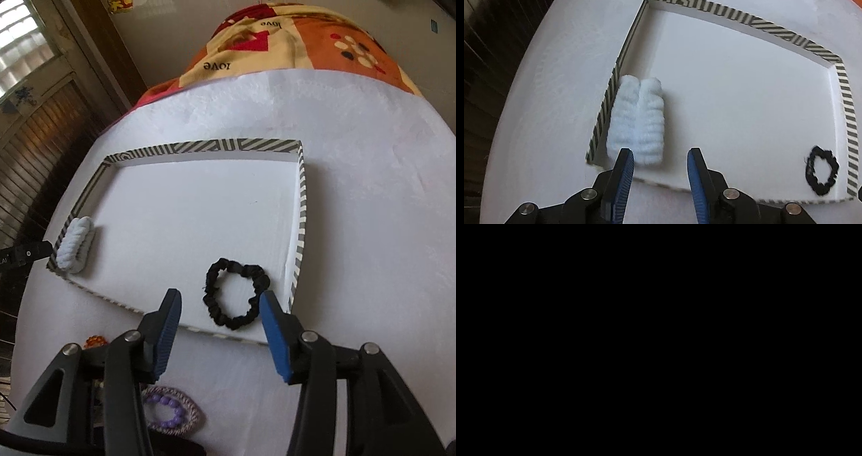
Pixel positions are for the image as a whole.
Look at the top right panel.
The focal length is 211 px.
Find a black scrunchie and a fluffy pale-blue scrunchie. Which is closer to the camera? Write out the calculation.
Black scrunchie: at (821, 170), depth ≈ 21.0 cm
Fluffy pale-blue scrunchie: at (637, 119), depth ≈ 17.8 cm
Depths: 17.8 < 21.0
Closer: fluffy pale-blue scrunchie
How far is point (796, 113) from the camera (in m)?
0.24
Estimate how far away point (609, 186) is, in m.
0.08
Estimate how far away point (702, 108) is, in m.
0.23
